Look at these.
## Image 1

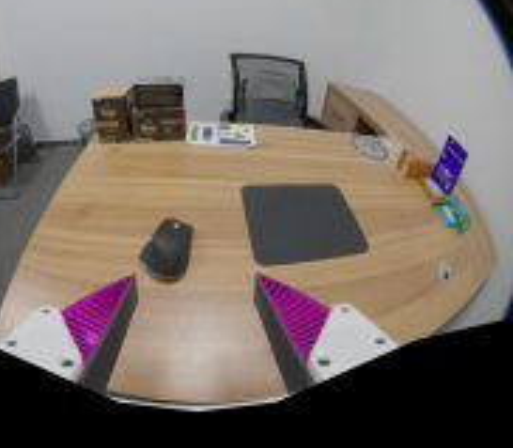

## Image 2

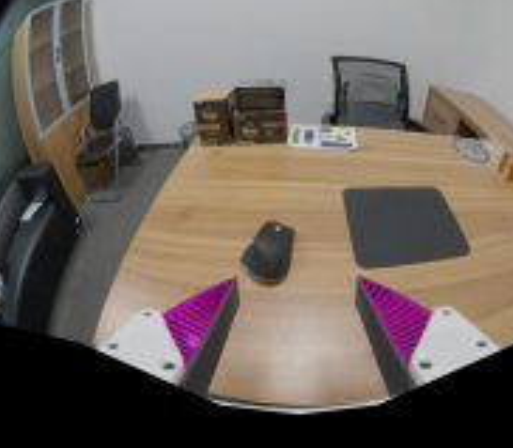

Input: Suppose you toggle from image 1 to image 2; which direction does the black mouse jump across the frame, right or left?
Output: right
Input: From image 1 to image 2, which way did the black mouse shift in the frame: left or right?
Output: right
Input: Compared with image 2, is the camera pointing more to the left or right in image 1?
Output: right
